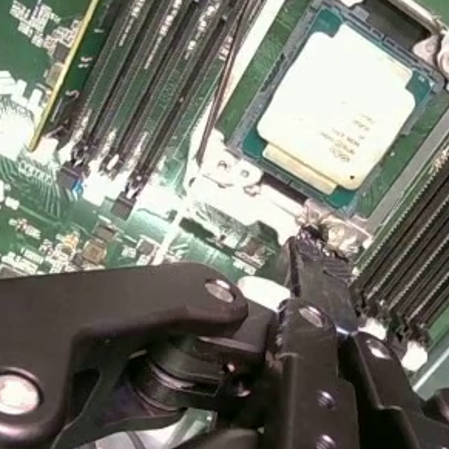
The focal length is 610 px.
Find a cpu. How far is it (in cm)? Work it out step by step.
Position in the image: (341, 104)
Endpoints: (300, 164), (380, 48)
Span in pixels = sqrt((380 - 300)^2 + (164 - 48)^2) = 141 px
Physical span: about 4.5 cm
Depth = focal length * physical span / span in pixels = 610 * 4.5 / 141 = 19.5 cm
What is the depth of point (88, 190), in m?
0.20
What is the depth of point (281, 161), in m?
0.21
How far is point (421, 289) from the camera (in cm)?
24.1
